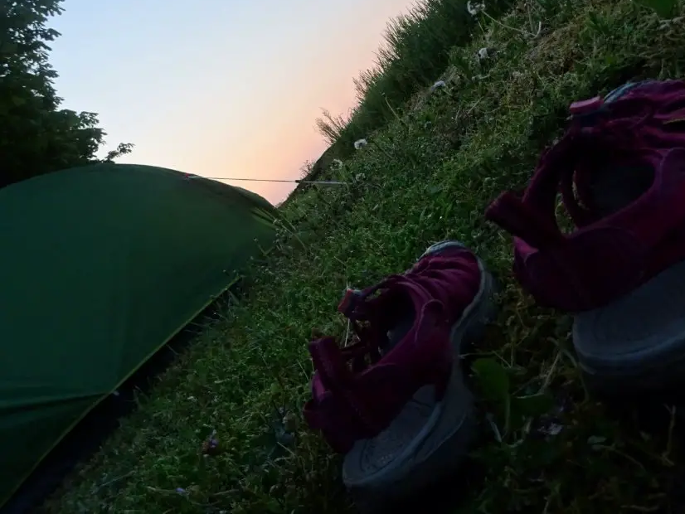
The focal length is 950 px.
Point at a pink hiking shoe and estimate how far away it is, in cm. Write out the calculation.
Pixel: (645, 236)
Opposite edges: (624, 86), (665, 381)
Size in pixels = √((665 - 624)² + (381 - 86)²) = 298 px
True size ≈ 17.0 cm
Depth = focal length · true size / size in pixels = 950 · 17.0 / 298 = 54.2 cm
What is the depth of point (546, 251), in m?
0.520
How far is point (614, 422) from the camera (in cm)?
56.6
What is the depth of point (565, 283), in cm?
53.0
